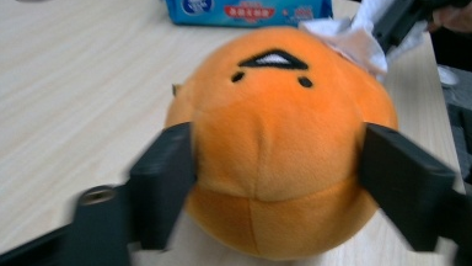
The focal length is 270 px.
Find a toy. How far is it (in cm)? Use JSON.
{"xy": [275, 141], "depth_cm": 8.2}
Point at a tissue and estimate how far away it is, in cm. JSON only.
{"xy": [366, 30], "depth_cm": 14.1}
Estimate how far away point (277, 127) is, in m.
0.08
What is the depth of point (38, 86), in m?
0.23
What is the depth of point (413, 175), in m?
0.07
